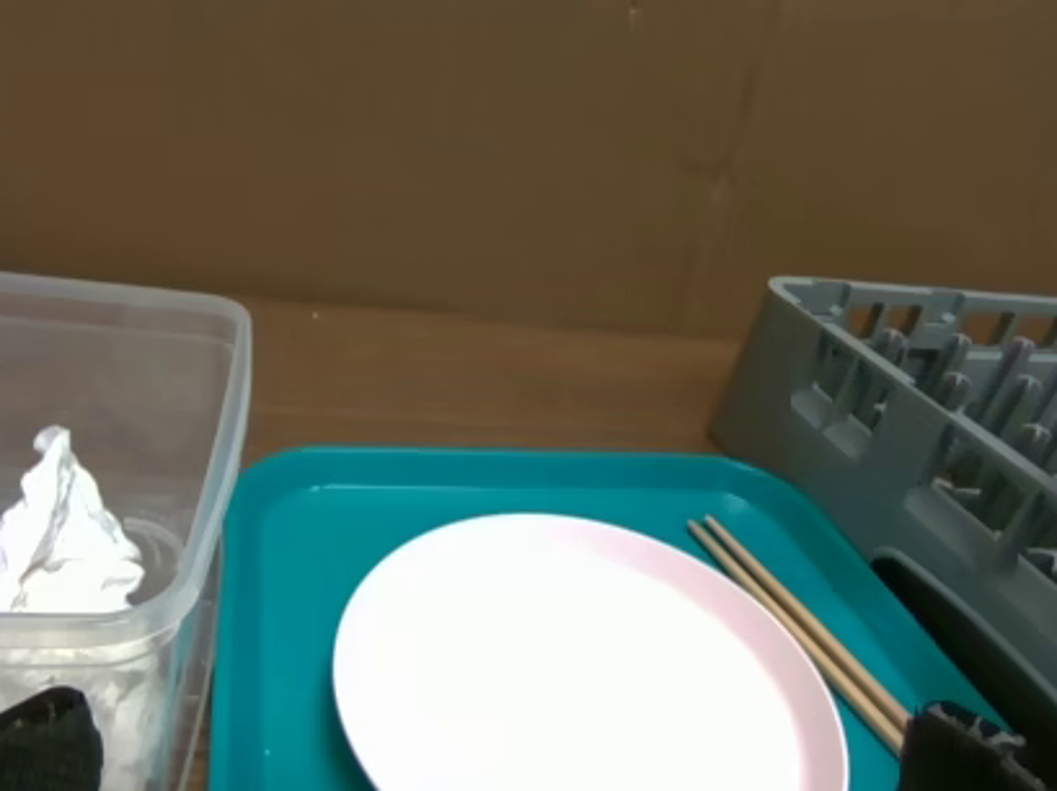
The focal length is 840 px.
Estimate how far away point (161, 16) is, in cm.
49.3
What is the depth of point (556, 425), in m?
0.511
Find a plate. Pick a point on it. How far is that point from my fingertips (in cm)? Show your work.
Where the fingertips would meet: at (494, 737), depth: about 9.5 cm
Plate: at (590, 719), depth: about 31.1 cm
Ahead = object depth - fingertip depth = 31.1 - 9.5 = 21.6 cm
Right of the fingertips: about 3.3 cm
Down from the fingertips: about 7.0 cm
Distance = sqrt(ahead^2 + right^2 + down^2) = sqrt(21.6^2 + 3.3^2 + 7.0^2) = 22.9 cm
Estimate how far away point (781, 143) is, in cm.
60.2
